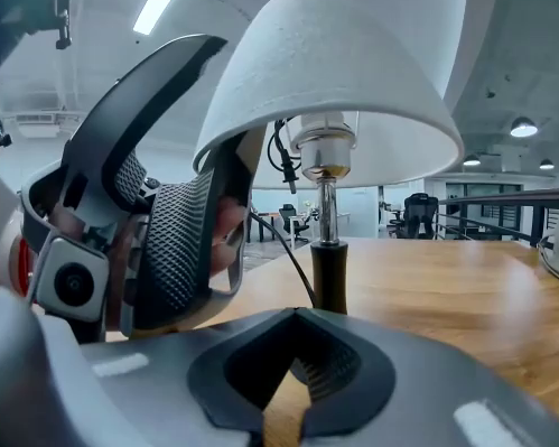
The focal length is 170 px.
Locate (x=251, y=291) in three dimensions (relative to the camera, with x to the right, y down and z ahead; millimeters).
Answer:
(-61, 145, 346)

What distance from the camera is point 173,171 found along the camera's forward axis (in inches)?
167.09

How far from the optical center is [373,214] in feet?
11.833

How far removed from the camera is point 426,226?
6.499 feet

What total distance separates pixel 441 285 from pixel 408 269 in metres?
0.107

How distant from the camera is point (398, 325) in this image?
0.610 feet

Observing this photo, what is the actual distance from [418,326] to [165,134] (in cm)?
563.1

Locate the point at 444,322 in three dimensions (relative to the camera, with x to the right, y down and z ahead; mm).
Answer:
(234, 146, 158)

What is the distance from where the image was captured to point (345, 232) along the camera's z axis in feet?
12.150

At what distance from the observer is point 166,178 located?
4114 mm

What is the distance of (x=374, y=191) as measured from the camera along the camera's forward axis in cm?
361.1

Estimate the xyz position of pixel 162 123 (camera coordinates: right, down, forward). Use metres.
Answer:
(-3.212, -2.671, 3.805)

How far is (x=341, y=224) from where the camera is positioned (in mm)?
3717

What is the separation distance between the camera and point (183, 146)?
14.268 feet
